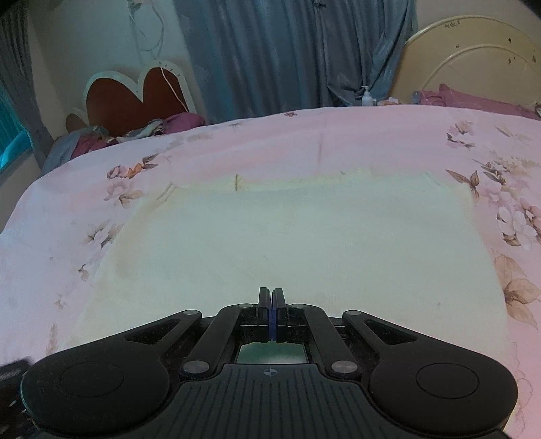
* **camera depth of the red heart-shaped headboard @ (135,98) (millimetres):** 1450
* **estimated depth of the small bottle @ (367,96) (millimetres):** 1141
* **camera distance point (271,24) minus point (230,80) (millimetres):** -273
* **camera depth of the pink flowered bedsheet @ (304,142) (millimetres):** 346
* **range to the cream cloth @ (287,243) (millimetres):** 226
